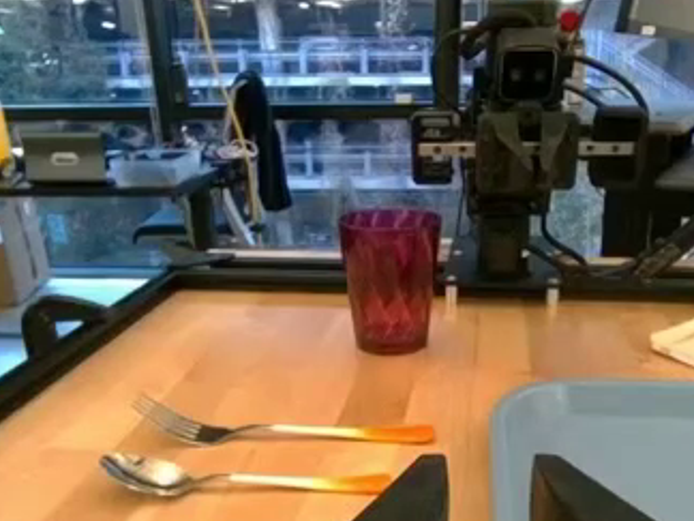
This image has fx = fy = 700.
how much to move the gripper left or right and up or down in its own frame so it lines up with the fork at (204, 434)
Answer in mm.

Aligning the claw with the fork at (204, 434) in the end effector's frame takes 163 mm to the left and 156 mm down.

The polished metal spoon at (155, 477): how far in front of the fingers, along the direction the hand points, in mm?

272 mm from the fingertips.

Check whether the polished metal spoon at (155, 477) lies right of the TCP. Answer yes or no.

no

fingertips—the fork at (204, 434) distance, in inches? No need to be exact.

I'd put it at 16 in.

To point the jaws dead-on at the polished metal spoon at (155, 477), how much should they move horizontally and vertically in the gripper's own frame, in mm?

You'd move 173 mm to the left and 153 mm down.

